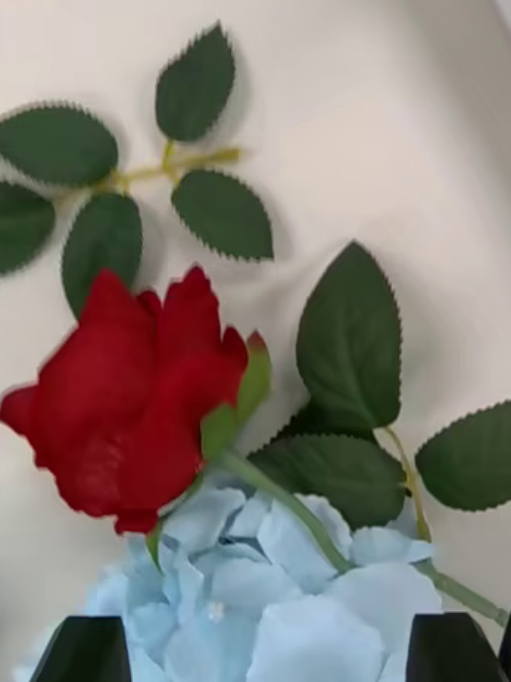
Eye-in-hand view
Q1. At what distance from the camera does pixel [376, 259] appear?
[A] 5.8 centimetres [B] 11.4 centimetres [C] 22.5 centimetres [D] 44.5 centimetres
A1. [C]

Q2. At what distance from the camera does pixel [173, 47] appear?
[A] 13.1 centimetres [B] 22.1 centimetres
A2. [B]

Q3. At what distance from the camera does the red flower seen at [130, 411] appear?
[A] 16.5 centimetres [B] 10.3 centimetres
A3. [A]

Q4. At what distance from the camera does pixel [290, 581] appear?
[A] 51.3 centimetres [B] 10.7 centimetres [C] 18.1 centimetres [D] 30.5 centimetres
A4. [C]

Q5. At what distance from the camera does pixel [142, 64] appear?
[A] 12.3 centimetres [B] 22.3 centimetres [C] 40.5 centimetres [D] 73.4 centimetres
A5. [B]

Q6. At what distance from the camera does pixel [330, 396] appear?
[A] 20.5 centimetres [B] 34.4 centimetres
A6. [A]

